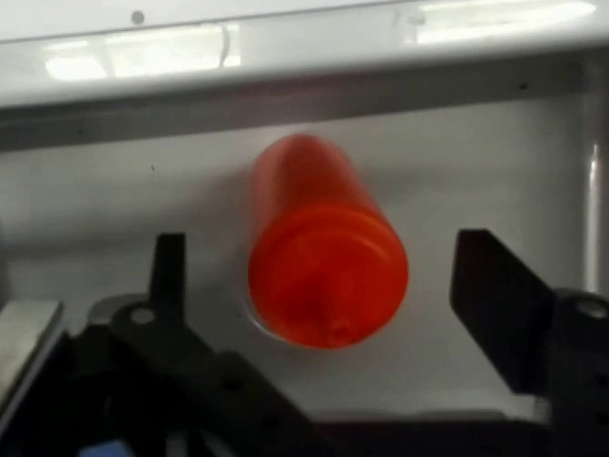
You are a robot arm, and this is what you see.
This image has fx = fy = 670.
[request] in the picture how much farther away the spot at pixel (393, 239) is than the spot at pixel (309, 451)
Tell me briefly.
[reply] The spot at pixel (393, 239) is 5.8 cm farther back.
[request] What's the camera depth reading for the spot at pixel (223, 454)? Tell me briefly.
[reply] Roughly 8.5 cm.
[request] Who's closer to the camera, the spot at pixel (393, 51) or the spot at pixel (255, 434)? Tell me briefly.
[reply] The spot at pixel (255, 434) is closer.
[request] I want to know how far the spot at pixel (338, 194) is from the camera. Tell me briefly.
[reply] Approximately 14.5 cm.
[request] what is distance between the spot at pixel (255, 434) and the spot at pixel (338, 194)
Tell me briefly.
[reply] roughly 7.0 cm
